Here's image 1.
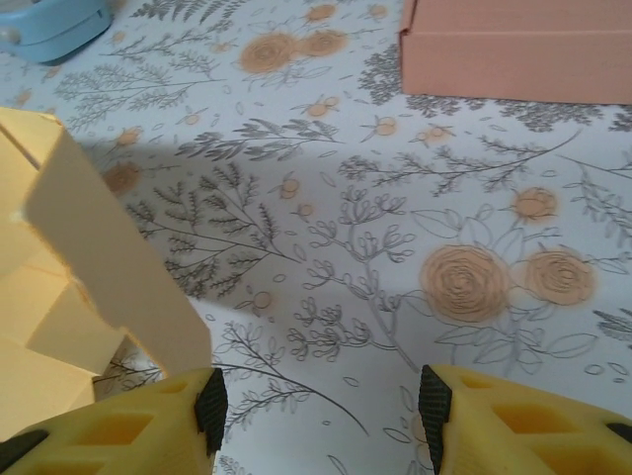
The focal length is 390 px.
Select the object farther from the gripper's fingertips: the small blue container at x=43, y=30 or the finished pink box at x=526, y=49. The small blue container.
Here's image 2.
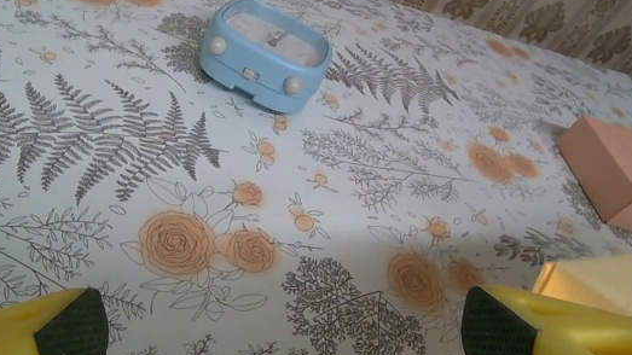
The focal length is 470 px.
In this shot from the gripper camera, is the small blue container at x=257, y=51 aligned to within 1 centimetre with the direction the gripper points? No.
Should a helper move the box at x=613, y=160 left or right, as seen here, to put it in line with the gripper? Left.
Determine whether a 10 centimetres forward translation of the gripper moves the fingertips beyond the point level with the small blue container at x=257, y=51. No.
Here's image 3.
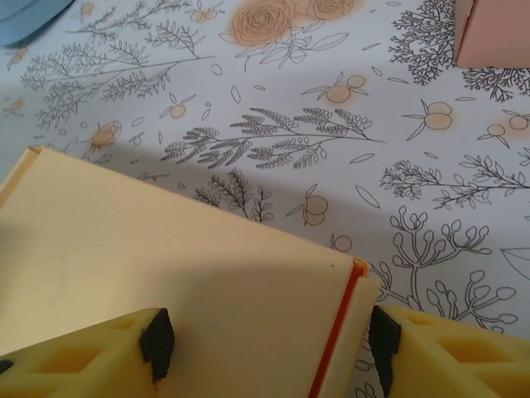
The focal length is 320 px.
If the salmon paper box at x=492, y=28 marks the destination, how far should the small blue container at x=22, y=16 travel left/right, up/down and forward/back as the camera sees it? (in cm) Right by 27 centimetres, down by 6 centimetres and back by 10 centimetres.
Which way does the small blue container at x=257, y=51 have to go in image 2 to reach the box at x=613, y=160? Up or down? Down.
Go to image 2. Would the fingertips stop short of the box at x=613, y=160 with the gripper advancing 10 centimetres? Yes.
